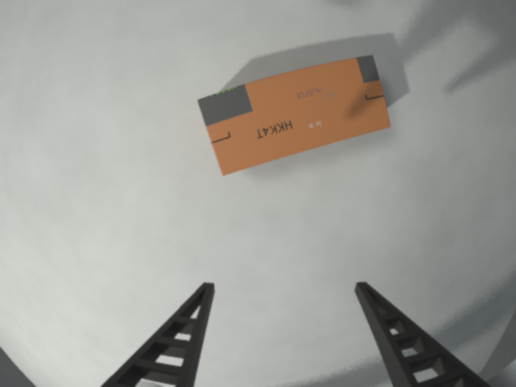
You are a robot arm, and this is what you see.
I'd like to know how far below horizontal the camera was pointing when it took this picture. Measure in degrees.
~73°
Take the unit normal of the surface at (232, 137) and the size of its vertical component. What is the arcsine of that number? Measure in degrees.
~90°
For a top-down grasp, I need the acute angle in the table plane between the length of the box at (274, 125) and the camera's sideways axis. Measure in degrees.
~17°
